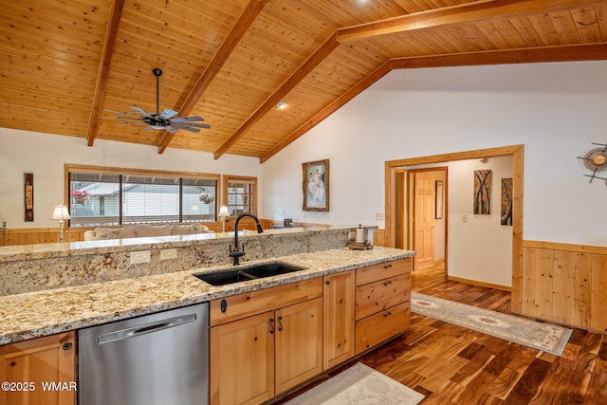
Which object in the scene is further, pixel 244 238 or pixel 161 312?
pixel 244 238

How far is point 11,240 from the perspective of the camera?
521 centimetres

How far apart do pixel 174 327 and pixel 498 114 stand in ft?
14.5

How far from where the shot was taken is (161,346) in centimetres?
154

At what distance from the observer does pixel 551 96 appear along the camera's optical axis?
11.6 ft

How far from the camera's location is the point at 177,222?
7113 millimetres

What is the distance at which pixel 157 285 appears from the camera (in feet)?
5.97

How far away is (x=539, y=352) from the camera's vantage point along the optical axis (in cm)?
284

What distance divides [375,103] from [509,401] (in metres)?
4.57

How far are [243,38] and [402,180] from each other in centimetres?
372

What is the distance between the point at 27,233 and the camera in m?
5.36

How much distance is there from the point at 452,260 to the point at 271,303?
4.55 m

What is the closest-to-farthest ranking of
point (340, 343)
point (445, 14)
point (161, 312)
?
point (161, 312)
point (340, 343)
point (445, 14)

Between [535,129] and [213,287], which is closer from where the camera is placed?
[213,287]

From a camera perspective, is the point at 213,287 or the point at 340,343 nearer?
the point at 213,287

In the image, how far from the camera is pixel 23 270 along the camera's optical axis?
1.65m

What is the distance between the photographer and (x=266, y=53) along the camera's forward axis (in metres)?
4.42

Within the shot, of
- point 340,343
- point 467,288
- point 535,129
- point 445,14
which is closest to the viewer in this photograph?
point 340,343

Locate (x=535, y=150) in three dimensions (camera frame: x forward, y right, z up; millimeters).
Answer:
(3650, 2872, 646)

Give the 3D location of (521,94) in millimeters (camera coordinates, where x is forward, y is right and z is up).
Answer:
(3746, 2766, 1374)

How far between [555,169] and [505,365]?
2385 millimetres

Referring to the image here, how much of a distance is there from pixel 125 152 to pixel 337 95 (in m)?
4.62

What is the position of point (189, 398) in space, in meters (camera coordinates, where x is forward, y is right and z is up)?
(1.64, -0.63, -1.09)
